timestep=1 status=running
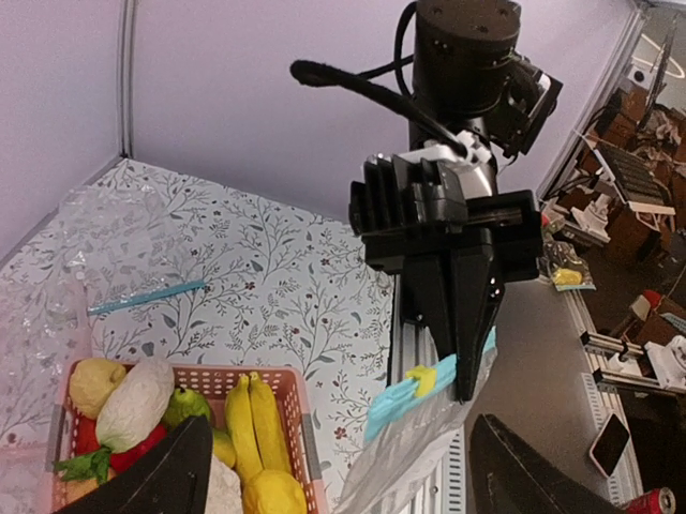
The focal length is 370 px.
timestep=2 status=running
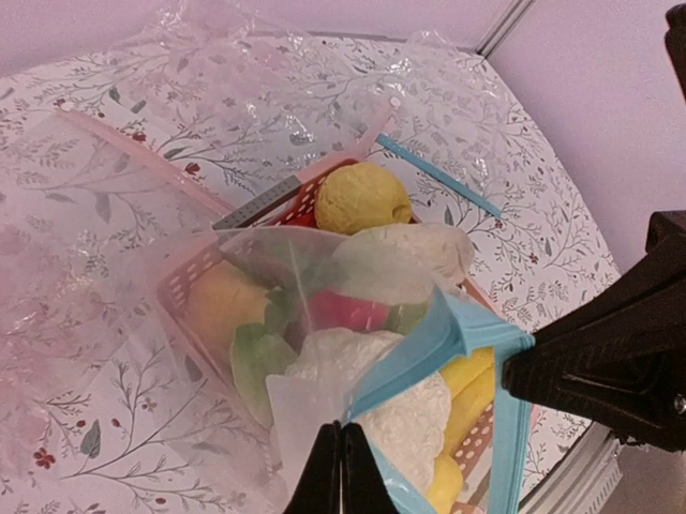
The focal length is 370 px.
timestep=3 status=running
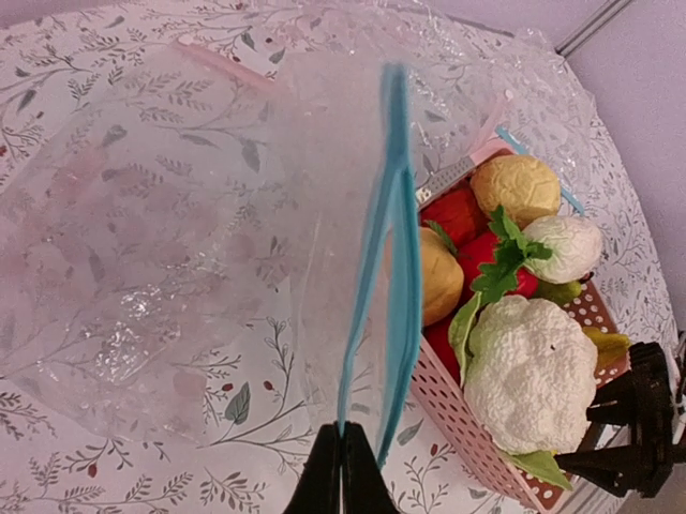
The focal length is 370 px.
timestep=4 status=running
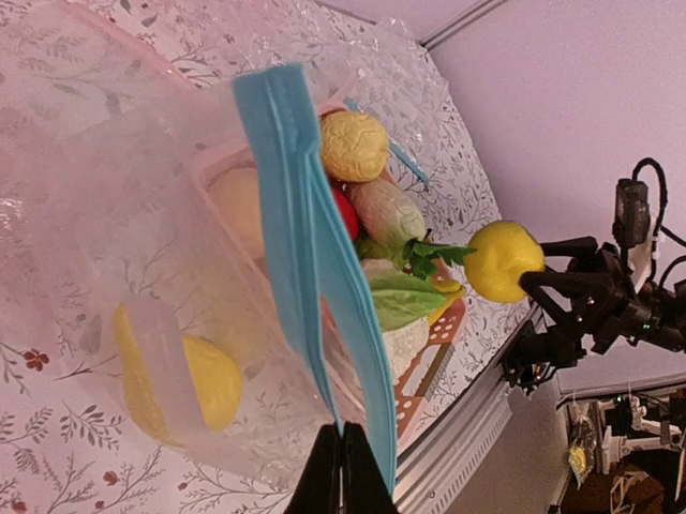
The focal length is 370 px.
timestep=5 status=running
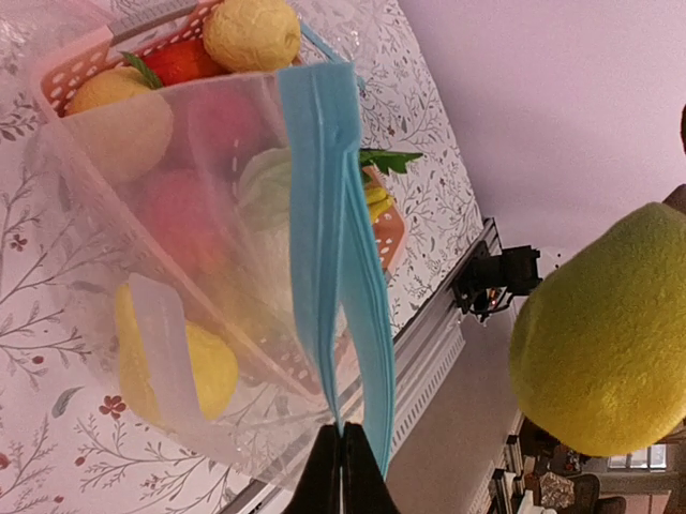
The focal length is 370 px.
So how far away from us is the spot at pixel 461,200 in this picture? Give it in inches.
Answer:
27.4
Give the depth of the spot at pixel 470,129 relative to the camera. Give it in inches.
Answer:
29.9
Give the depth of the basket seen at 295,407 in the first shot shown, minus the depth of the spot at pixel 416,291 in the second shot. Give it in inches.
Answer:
7.6
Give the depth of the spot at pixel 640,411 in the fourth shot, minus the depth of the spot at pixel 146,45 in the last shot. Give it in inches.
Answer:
28.2
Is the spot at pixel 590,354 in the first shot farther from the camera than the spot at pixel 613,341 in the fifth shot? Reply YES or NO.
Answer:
YES
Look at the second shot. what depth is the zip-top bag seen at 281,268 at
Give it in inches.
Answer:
9.2
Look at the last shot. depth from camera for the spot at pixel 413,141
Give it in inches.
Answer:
23.1
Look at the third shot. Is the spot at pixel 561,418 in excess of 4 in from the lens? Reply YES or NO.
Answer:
YES
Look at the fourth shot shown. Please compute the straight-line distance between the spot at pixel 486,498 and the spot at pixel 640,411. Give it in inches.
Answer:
38.2
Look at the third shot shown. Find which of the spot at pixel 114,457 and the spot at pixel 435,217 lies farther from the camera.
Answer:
spot at pixel 435,217
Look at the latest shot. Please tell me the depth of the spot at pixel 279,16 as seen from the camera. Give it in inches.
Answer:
8.8
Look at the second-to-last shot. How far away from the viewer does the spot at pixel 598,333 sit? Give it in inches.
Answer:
10.2
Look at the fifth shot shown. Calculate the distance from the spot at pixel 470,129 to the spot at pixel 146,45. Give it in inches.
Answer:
28.0
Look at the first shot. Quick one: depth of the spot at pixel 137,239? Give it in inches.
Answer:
24.3
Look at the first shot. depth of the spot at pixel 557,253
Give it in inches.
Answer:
35.6
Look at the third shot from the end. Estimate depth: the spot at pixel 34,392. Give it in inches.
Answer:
7.6
